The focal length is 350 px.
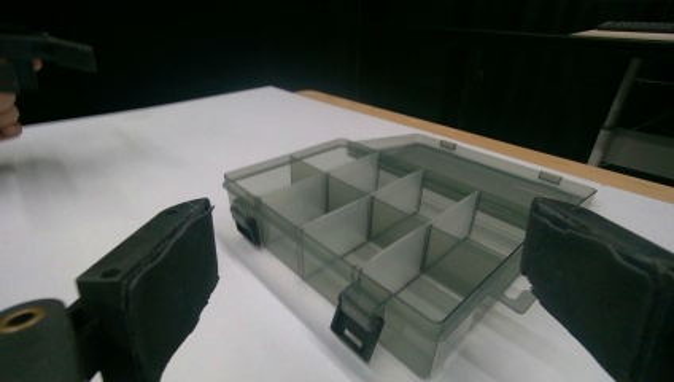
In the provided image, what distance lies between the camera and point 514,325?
198 millimetres

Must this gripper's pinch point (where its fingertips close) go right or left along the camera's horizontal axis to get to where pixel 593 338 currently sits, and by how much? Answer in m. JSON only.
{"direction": "right", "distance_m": 0.044}

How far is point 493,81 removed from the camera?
5.938 ft

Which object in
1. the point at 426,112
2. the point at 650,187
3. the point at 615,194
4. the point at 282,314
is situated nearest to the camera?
the point at 282,314

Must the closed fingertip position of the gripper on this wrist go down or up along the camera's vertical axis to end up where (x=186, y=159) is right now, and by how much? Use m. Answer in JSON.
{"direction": "up", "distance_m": 0.044}

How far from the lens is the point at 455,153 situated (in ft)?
1.28

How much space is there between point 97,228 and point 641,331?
0.32 metres

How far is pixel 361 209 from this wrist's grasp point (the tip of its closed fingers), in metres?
0.12

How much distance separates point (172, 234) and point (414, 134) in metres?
0.39

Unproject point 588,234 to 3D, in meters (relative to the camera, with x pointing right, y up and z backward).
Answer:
(0.053, -0.009, -0.071)

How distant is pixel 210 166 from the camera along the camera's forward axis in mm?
369

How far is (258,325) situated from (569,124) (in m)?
1.90

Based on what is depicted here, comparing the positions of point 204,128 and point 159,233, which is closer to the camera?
point 159,233

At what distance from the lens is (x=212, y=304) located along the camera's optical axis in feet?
0.67

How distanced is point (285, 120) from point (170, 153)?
174mm

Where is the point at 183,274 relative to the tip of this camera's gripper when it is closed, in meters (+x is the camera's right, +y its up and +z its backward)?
(-0.042, -0.009, 0.039)

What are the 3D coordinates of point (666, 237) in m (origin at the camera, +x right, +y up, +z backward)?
(0.259, -0.036, -0.268)

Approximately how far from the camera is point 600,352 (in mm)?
69

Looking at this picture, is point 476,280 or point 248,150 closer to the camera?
point 476,280

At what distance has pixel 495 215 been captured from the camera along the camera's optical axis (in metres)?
0.24

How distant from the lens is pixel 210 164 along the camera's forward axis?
1.220ft

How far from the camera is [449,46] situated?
4.826 feet

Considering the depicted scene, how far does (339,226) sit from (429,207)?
0.10 m

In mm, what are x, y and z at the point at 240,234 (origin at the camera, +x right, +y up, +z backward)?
(-73, -33, -264)

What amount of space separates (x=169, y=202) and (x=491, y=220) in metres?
0.26

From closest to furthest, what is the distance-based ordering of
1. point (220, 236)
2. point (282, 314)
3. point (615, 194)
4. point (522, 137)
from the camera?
point (282, 314) → point (220, 236) → point (615, 194) → point (522, 137)

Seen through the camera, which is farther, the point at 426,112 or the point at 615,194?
the point at 426,112
